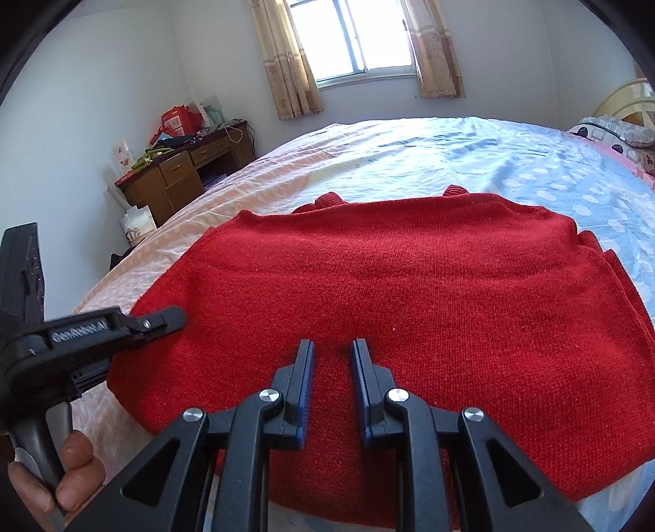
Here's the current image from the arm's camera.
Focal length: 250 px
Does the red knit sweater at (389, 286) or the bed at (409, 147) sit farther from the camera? The bed
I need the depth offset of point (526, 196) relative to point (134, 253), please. -79 millimetres
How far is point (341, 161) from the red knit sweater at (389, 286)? 354 millimetres
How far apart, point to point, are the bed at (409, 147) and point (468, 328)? 478 millimetres
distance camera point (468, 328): 109 millimetres
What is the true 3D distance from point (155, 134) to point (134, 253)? 2138 millimetres
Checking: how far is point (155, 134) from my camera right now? 1532 millimetres
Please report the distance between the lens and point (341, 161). 421 millimetres
